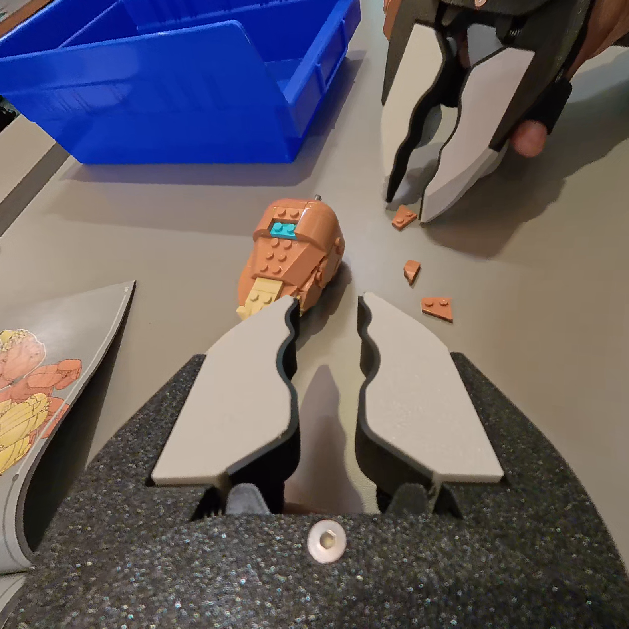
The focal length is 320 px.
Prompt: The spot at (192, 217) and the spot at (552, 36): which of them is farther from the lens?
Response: The spot at (192, 217) lies farther out.

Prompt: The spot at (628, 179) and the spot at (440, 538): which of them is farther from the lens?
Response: The spot at (628, 179) lies farther out.

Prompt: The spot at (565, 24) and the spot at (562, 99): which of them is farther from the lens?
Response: The spot at (562, 99) lies farther out.

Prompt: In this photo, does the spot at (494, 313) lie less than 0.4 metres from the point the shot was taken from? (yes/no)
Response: yes

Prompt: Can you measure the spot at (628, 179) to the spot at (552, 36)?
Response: Roughly 0.111 metres.

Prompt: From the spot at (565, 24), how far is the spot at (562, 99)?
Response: They're about 0.041 metres apart.

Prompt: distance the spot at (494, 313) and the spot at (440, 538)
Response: It's about 0.150 metres.

